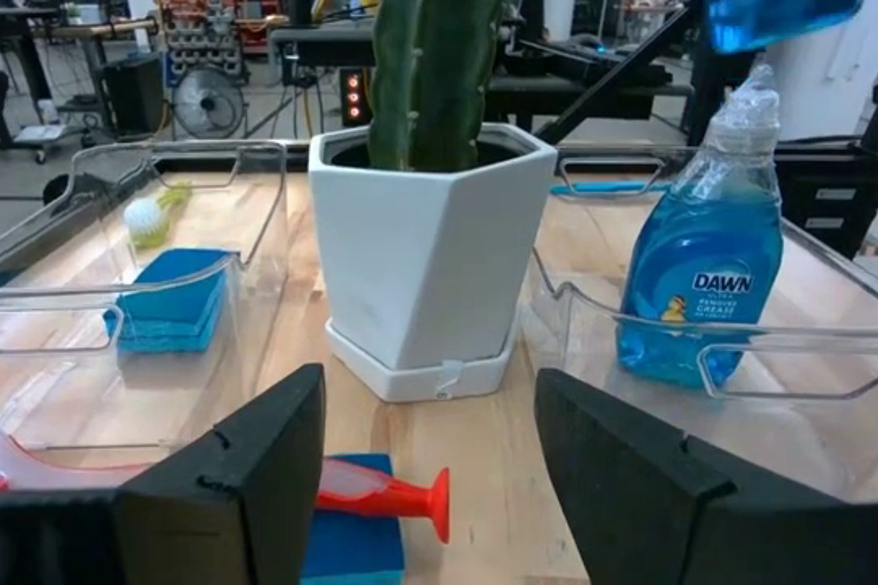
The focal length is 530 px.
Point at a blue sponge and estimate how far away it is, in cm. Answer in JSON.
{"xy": [353, 558], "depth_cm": 22.1}
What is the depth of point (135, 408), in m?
0.298
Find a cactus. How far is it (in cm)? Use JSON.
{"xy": [433, 33], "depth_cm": 24.0}
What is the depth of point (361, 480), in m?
0.233
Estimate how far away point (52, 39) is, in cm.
302.7
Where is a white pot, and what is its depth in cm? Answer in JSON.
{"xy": [425, 233], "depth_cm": 26.3}
